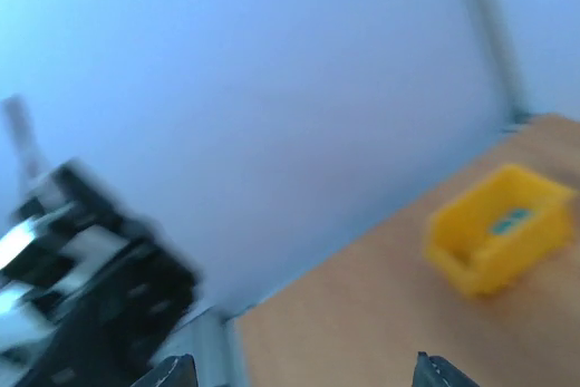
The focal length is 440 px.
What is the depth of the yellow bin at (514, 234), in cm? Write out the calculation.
Actual size ≈ 19.1 cm
Edge pixels: (441, 269), (561, 185)
Size in pixels = √((561 - 441)² + (269 - 185)²) = 146 px
Depth = focal length × actual size / size in pixels = 440 × 19.1 / 146 = 57.6 cm
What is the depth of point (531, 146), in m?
0.750
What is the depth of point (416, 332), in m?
0.601
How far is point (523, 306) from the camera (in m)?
0.545
